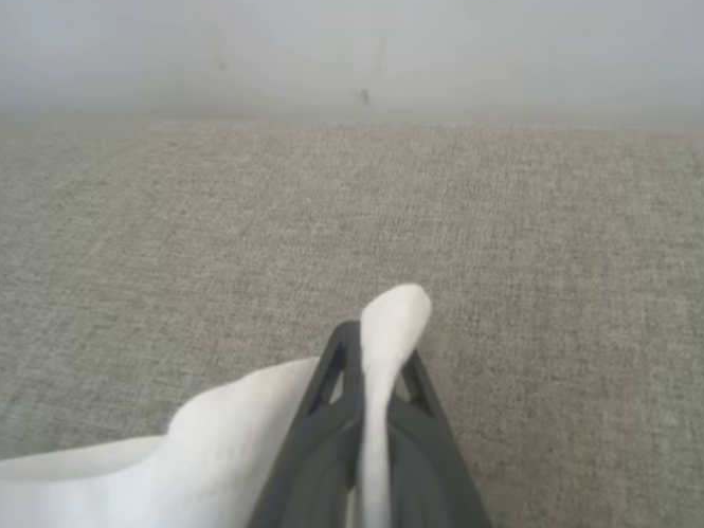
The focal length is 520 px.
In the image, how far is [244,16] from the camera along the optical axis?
275 mm

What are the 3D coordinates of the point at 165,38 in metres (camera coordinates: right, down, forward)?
(-0.099, -0.119, 0.298)

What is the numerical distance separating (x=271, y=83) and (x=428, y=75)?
87mm

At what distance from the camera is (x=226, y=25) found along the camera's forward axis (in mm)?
281

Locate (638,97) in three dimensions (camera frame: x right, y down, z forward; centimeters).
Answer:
(13.6, -7.9, 24.5)

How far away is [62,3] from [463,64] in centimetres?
21.4

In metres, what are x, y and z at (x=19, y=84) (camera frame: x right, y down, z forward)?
(-0.209, -0.113, 0.352)

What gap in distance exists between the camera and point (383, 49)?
0.27m

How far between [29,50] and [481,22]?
0.26m

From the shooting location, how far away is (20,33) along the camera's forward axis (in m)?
0.32

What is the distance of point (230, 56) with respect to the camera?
294 mm

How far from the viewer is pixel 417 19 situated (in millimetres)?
250

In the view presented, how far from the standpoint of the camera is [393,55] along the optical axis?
0.27 metres

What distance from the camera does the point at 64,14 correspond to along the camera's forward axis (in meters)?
0.30

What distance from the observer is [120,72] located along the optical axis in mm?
323
